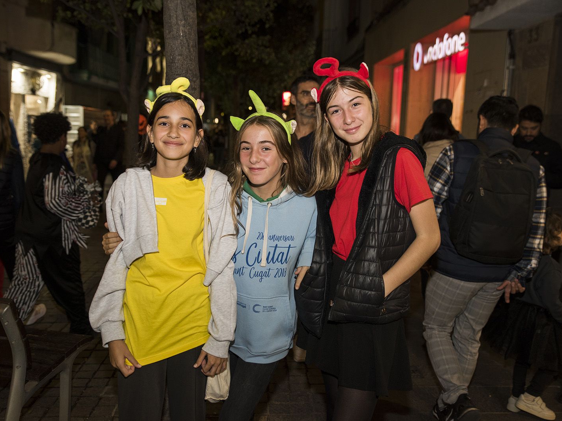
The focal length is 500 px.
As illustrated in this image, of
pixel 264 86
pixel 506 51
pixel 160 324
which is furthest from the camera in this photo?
pixel 264 86

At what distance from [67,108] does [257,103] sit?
649 inches

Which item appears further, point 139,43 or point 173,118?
point 139,43

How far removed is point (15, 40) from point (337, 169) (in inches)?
584

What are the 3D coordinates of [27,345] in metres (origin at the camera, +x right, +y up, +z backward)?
(-1.33, -0.70, -2.58)

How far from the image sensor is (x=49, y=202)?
4293mm

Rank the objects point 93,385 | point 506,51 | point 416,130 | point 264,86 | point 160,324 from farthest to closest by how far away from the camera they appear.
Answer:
point 264,86, point 416,130, point 506,51, point 93,385, point 160,324

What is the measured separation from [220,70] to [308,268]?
21356 millimetres

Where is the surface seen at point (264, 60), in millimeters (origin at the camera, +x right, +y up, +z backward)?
(-600, 5347, -17819)

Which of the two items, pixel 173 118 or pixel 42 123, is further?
pixel 42 123

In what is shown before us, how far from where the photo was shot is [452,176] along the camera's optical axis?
3.38m

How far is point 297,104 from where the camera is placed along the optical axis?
15.2 feet

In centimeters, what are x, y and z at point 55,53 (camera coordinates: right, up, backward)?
(-728, 507, -1597)

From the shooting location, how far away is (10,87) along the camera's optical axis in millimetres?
14385

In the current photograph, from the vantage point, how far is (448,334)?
354cm

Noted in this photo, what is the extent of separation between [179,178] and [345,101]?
0.89 m

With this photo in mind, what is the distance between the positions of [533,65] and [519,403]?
4734 mm

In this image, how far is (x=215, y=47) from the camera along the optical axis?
70.2ft

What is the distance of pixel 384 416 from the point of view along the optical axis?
3.65 m

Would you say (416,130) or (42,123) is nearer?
(42,123)

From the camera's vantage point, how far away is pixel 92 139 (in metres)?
12.6

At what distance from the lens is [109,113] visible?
11.2 meters

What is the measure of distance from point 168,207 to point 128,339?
2.21 feet
